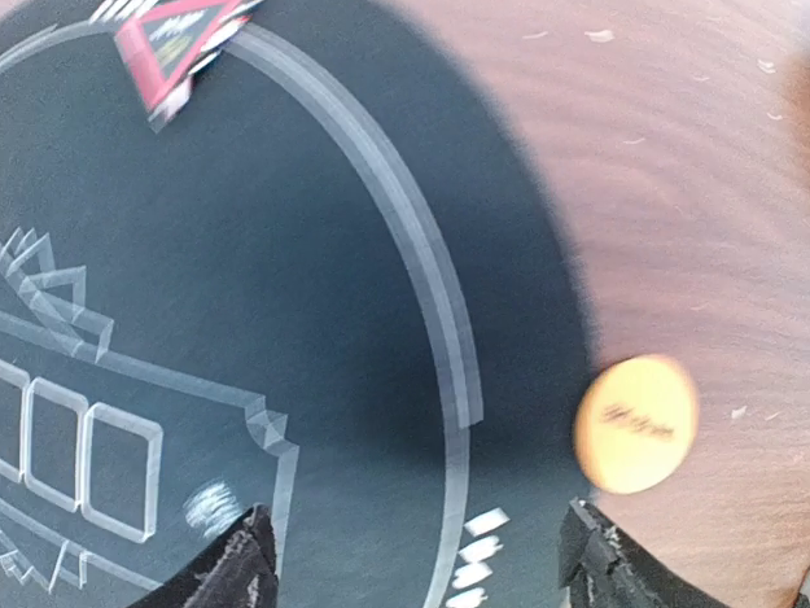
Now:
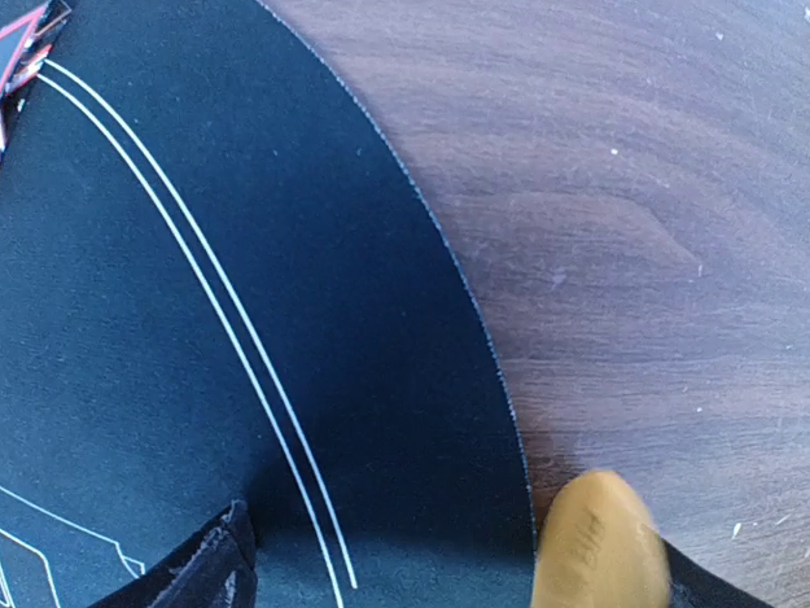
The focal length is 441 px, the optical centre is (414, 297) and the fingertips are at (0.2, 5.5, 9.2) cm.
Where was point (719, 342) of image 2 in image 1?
[707, 265]
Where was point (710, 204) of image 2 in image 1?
[696, 178]
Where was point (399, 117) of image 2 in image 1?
[514, 108]
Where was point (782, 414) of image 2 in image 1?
[756, 326]
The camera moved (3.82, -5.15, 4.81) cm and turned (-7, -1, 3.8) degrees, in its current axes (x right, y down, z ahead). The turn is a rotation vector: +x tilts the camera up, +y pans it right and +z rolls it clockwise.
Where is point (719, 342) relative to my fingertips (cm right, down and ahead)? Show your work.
Same point in image 1: (707, 265)
Lens distortion: too large to triangulate
Estimated depth ≈ 9.8 cm
Right of the camera ≈ 8.2 cm
Down from the camera ≈ 1.2 cm
Offset = (right, down, depth) − fingertips = (8.2, 1.2, 9.8) − (0.2, 5.5, 9.2) = (8.0, -4.3, 0.6) cm
Between the fingers? no
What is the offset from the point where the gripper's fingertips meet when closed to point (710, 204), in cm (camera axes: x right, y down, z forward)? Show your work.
Same point in image 1: (696, 178)
Lens distortion: too large to triangulate
Estimated depth ≈ 9.7 cm
Right of the camera ≈ 7.9 cm
Down from the camera ≈ -2.5 cm
Offset = (right, down, depth) − fingertips = (7.9, -2.5, 9.7) − (0.2, 5.5, 9.2) = (7.7, -8.0, 0.5) cm
Between the fingers? no
